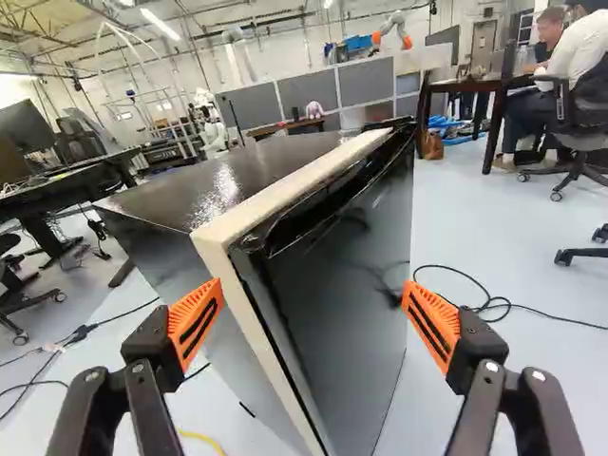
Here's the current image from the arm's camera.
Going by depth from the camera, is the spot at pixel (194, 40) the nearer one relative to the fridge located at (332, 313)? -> No.
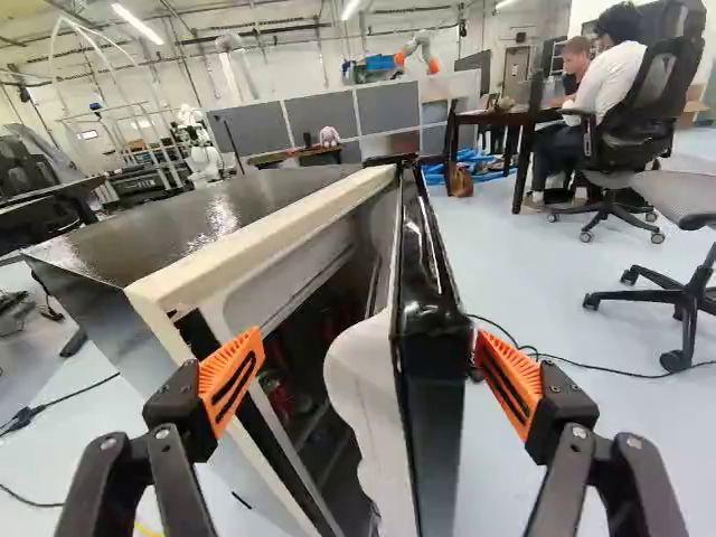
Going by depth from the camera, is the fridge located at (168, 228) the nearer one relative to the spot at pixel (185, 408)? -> No.
